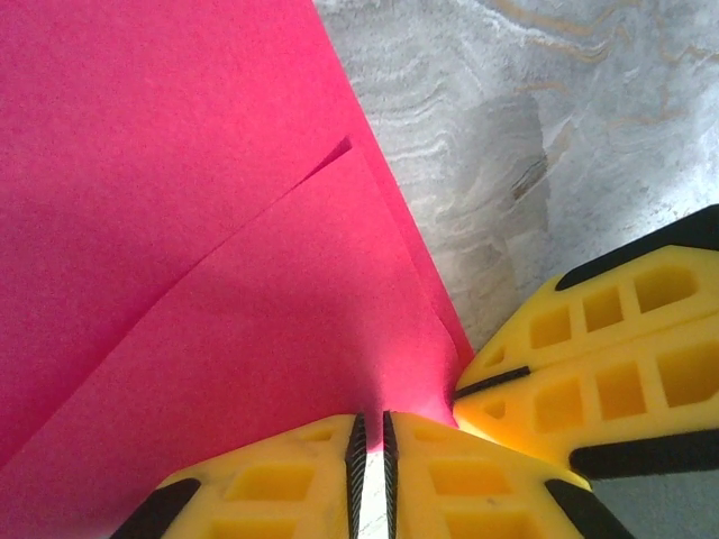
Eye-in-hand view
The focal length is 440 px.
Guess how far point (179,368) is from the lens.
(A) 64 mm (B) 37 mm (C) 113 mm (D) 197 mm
A

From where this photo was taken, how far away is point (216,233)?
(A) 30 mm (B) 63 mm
B

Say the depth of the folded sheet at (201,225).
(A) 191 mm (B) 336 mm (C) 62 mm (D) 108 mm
C

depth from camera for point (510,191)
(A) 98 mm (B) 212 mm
A

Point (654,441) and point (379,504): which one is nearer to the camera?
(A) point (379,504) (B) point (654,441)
B

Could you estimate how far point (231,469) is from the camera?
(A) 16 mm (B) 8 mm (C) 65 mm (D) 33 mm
C

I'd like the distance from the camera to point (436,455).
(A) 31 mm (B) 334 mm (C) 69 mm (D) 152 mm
C

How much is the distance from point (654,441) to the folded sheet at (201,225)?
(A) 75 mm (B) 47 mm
A

